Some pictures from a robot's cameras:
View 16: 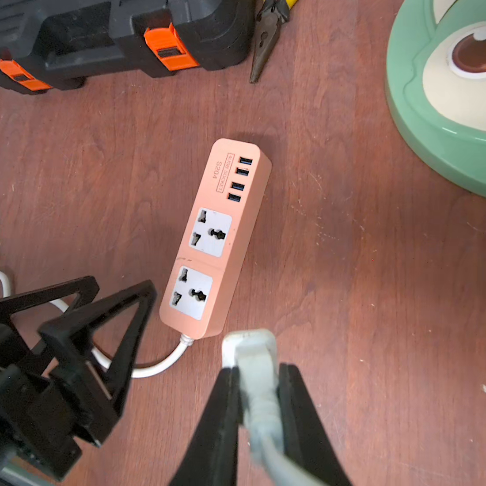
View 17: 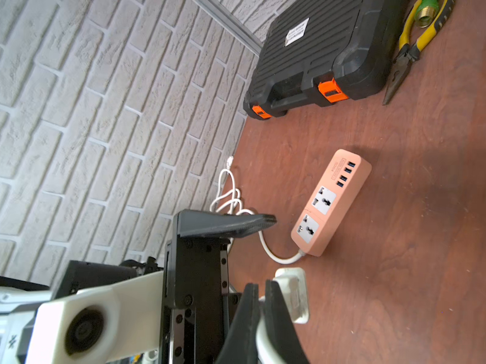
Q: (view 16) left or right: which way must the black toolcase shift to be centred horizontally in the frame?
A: right
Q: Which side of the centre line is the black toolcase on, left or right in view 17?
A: right
